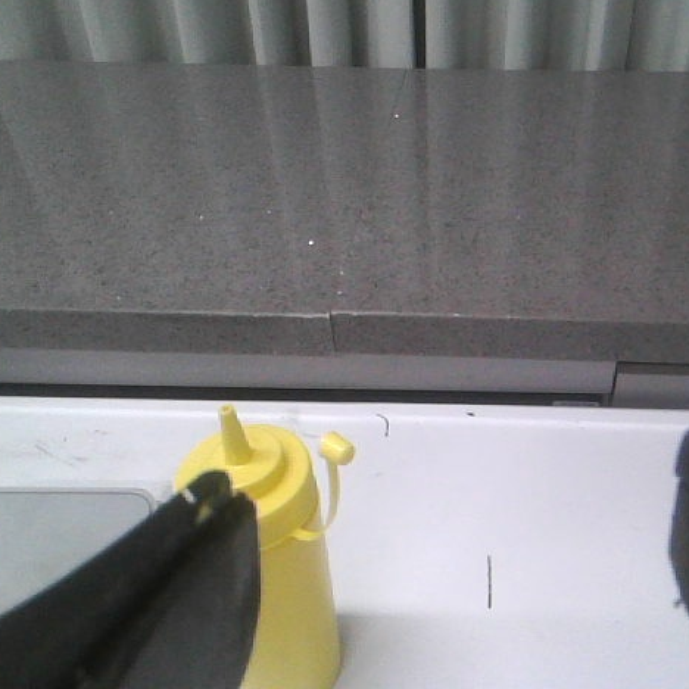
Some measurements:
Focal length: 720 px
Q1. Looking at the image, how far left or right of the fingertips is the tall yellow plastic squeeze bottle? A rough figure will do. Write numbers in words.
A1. Eight centimetres to the left.

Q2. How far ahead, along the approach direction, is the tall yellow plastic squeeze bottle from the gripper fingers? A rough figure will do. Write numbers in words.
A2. Eighteen centimetres.

